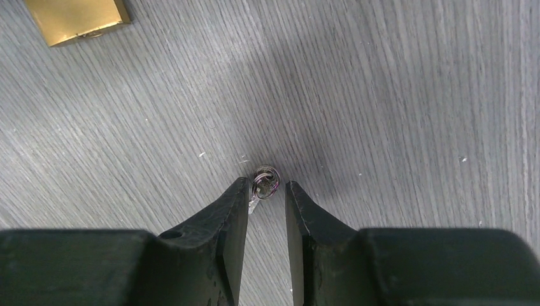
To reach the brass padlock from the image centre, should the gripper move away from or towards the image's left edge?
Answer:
towards
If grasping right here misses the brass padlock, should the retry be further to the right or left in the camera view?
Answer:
left
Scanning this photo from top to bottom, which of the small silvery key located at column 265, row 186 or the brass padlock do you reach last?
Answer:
the small silvery key
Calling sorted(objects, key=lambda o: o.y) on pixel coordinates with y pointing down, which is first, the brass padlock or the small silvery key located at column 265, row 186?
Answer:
the brass padlock
